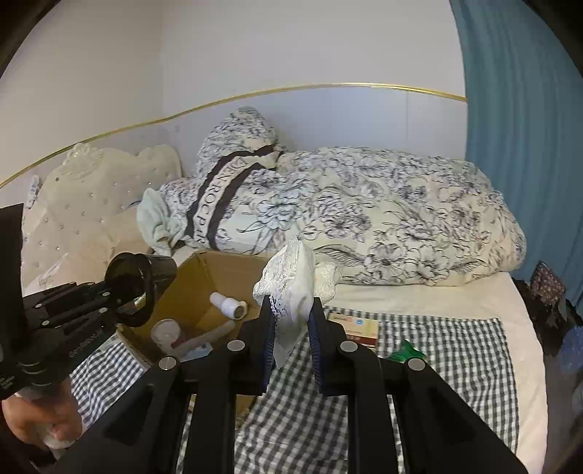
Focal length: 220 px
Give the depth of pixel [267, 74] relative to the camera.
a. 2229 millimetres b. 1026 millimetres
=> b. 1026 millimetres
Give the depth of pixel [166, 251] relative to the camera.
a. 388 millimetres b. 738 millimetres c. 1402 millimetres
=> b. 738 millimetres
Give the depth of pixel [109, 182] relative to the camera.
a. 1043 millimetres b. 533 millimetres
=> a. 1043 millimetres
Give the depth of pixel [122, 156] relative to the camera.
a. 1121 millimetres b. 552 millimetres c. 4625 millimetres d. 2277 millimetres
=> a. 1121 millimetres
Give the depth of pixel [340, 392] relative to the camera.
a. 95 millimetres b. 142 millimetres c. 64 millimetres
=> c. 64 millimetres
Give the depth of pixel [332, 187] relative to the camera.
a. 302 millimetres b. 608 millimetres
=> b. 608 millimetres
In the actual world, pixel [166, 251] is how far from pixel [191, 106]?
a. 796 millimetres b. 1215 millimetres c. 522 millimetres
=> b. 1215 millimetres
